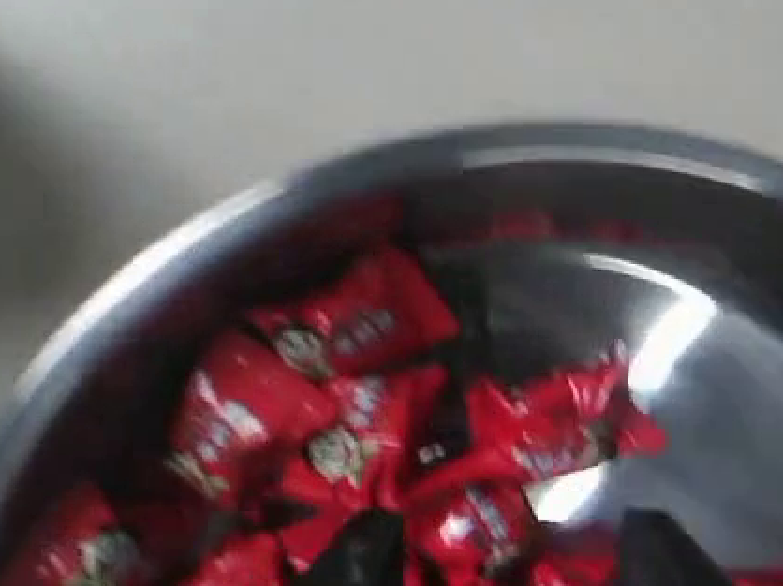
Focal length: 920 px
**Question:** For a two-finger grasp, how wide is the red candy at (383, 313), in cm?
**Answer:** 2.0

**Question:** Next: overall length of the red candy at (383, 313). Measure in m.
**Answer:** 0.034

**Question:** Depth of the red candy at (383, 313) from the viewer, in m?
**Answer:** 0.192

